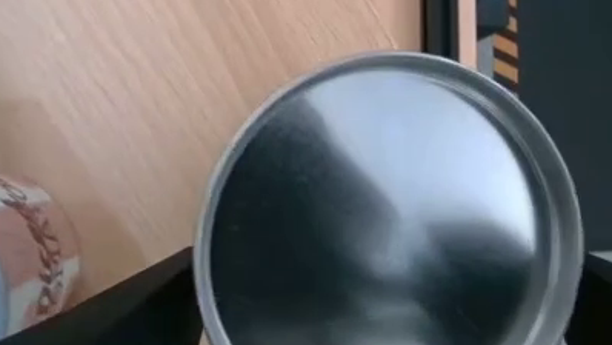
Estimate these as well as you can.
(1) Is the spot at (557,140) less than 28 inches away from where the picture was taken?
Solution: No
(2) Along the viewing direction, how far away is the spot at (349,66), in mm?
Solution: 91 millimeters
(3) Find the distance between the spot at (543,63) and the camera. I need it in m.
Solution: 1.273 meters
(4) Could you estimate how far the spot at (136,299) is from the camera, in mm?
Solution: 79 millimeters
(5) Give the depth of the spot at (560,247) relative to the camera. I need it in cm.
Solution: 9.3 centimeters
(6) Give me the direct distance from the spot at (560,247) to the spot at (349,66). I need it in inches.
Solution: 2.1 inches
